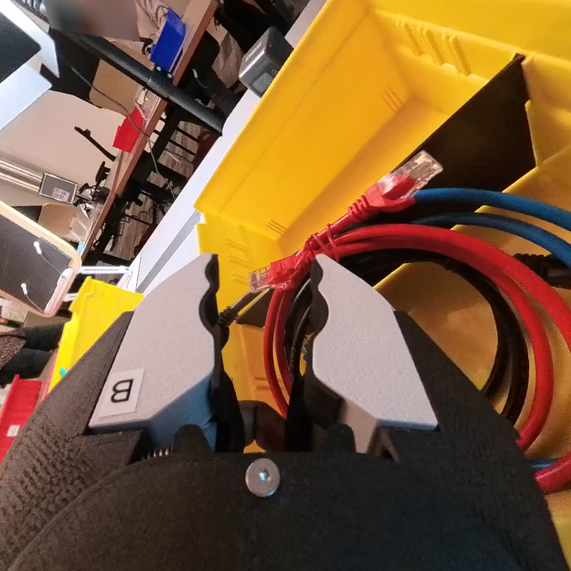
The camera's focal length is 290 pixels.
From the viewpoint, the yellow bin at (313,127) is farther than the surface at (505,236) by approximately 0.082 m.
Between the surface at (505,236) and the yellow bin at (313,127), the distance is 0.169 m.
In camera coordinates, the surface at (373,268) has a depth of 0.155 m.
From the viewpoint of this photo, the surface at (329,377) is 0.072 m away.
